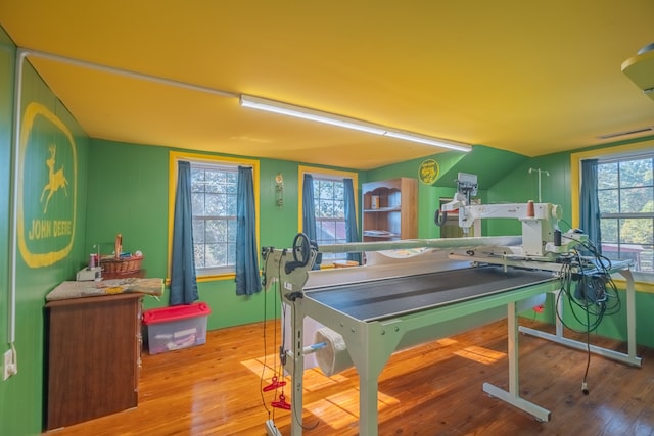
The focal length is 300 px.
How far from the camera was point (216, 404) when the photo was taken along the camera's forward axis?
92.0 inches

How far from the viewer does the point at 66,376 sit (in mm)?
2080

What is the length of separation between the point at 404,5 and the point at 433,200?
3.35 m

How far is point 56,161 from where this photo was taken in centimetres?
220

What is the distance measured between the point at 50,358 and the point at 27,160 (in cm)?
133

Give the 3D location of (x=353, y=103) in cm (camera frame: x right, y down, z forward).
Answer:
(21, -90, 238)

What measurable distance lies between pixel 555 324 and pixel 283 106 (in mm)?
4346

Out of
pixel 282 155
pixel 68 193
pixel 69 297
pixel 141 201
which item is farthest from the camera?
pixel 282 155

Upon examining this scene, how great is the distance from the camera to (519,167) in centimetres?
442

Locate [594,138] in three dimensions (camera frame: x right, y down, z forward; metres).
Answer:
(2.99, -0.89, 3.38)

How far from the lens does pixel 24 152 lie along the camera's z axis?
165cm

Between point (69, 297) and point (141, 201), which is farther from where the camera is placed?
point (141, 201)

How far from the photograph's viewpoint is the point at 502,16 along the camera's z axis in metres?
1.38

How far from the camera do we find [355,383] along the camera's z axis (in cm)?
264

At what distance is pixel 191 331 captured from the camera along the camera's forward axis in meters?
3.38

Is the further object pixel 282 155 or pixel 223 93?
pixel 282 155

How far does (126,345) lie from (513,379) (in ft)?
9.65

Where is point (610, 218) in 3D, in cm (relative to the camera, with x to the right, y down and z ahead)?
(344, 0, 366)

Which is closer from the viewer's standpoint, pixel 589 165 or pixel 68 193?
pixel 68 193

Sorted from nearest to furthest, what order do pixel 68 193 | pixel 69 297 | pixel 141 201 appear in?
pixel 69 297 → pixel 68 193 → pixel 141 201

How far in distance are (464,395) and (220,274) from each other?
304 centimetres

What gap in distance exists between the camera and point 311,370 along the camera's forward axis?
9.49ft

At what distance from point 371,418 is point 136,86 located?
7.82 feet
